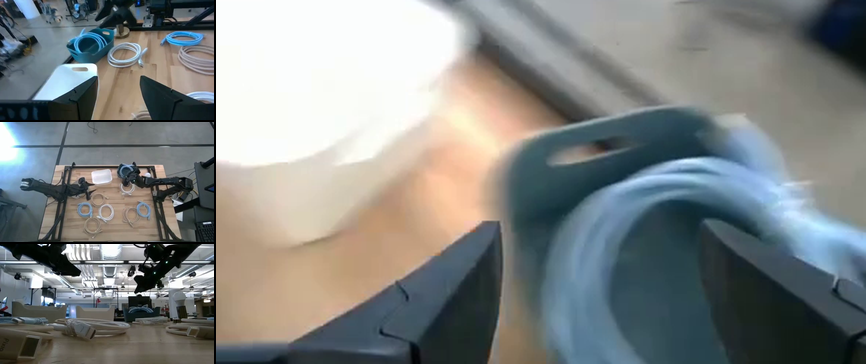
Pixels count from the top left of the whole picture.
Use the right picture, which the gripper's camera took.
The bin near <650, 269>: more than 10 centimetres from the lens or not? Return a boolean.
True
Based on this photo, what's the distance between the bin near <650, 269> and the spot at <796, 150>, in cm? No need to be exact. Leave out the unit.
169
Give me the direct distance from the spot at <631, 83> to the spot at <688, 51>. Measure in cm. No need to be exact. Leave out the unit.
39
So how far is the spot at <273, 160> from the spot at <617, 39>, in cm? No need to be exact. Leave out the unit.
185
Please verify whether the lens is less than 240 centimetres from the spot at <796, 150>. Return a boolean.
True
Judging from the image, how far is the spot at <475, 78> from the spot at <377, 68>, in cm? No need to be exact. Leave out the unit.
14
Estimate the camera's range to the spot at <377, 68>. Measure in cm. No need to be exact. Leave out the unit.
23
